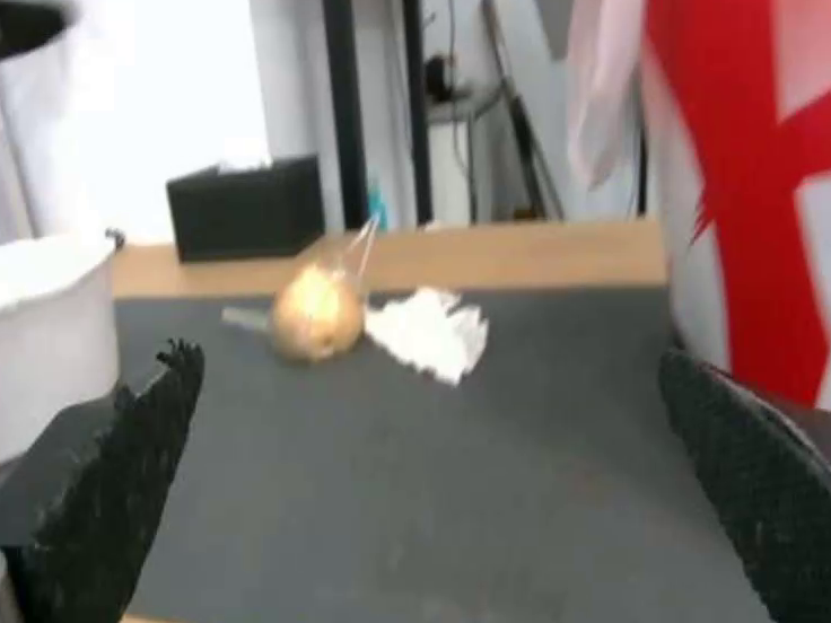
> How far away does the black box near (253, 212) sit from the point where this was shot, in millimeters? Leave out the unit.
787
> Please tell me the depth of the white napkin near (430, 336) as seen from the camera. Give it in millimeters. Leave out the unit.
480
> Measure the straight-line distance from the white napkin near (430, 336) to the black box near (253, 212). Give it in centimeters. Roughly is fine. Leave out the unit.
41
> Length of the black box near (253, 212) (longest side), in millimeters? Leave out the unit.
222
